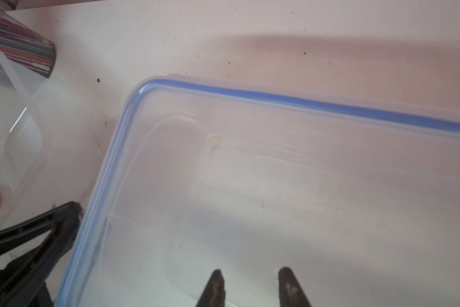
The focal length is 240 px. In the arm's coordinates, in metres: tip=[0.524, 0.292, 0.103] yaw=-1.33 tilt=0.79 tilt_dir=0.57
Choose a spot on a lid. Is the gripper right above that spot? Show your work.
Lid: pixel (427, 221)
Spot straight below the gripper: (288, 255)
Gap right in the image ≈ 0.092 m
Gap up in the image ≈ 0.024 m
Image right, in the arm's axes = (cos(yaw), sin(yaw)) = (cos(-1.33), sin(-1.33)) = (0.238, -0.971)
Image up, in the arm's axes = (-sin(yaw), cos(yaw)) = (0.971, 0.238)
Move = gap right × image right + gap up × image up = 0.092 × (0.238, -0.971) + 0.024 × (0.971, 0.238) = (0.045, -0.084) m
Goal = tip + move = (0.524, 0.292) + (0.045, -0.084) = (0.569, 0.208) m
Length of the move = √(0.045² + (-0.084)²) = 0.095 m
Lined up (within 0.02 m)? 0.095 ≥ 0.02, so no
